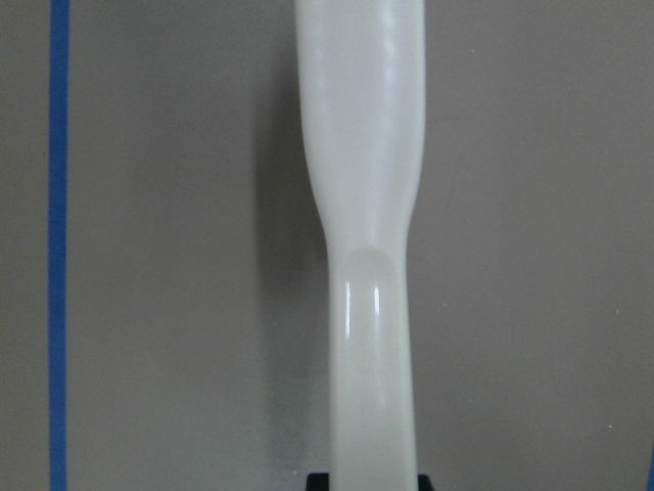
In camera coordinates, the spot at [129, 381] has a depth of twenty-nine centimetres.
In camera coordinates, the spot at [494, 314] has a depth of thirty-one centimetres.
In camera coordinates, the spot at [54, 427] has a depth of twenty-nine centimetres.
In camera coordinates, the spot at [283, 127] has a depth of twenty-eight centimetres.
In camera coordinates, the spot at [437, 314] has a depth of thirty-one centimetres.
